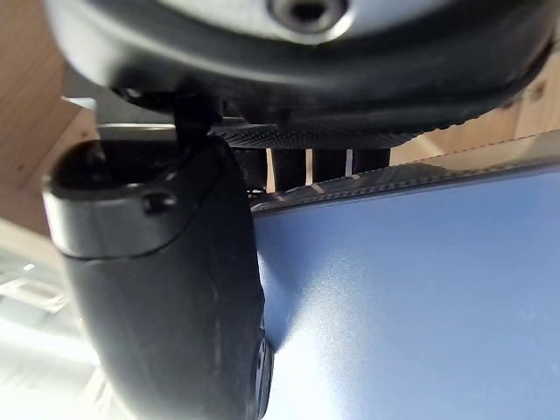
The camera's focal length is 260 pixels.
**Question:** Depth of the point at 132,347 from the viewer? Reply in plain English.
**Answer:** Its depth is about 5.9 centimeters.

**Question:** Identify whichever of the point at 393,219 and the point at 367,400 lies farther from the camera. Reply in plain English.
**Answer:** the point at 367,400

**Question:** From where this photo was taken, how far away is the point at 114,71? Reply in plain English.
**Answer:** About 4.8 centimeters from the camera.

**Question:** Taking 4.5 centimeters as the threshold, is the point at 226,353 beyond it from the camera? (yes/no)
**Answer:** Yes

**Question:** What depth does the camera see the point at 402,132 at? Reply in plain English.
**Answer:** Close to 6.2 centimeters.

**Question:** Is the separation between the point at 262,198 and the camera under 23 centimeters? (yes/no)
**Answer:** Yes

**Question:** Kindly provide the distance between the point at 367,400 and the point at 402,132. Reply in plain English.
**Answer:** 9.1 centimeters or so.

